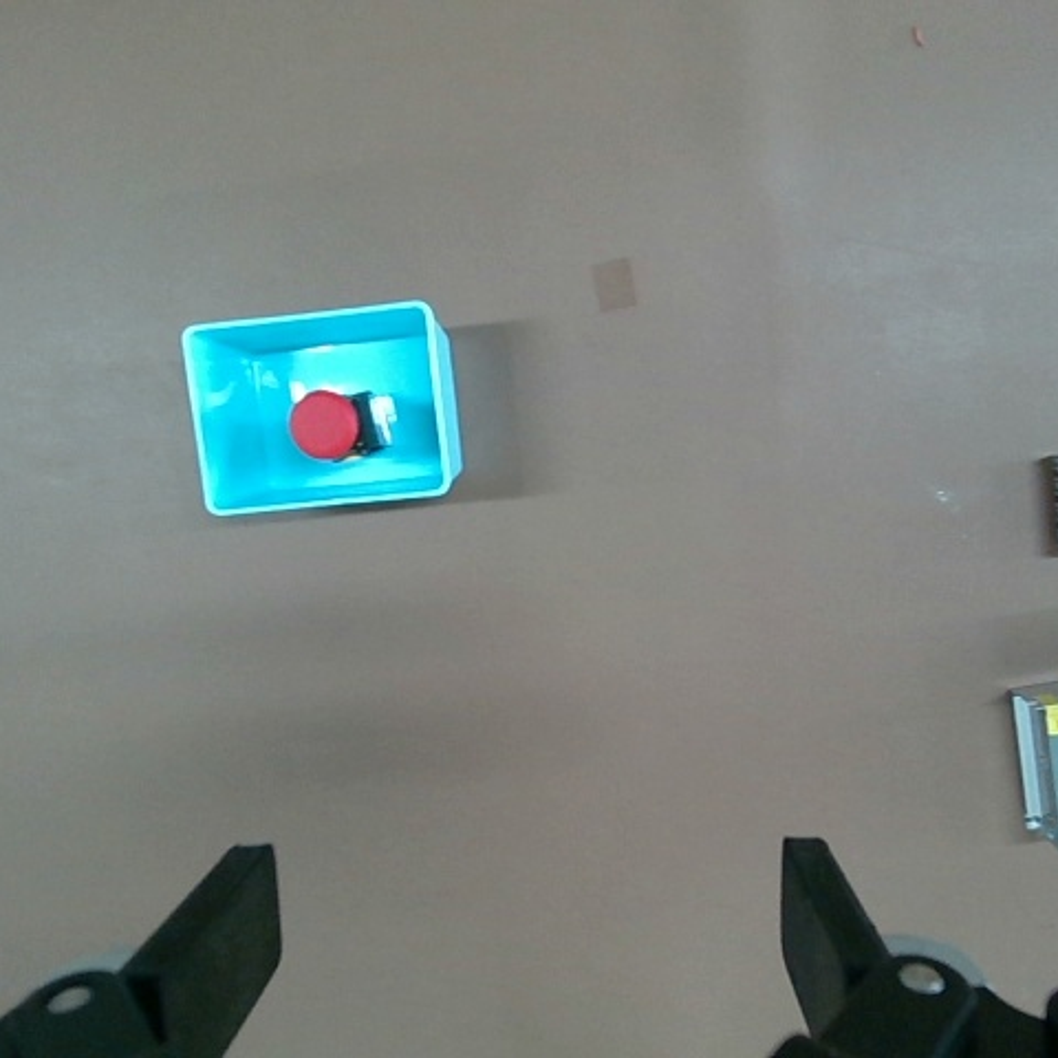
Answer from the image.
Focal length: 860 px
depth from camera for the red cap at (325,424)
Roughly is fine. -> 47 cm
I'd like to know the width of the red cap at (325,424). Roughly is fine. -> 4 cm
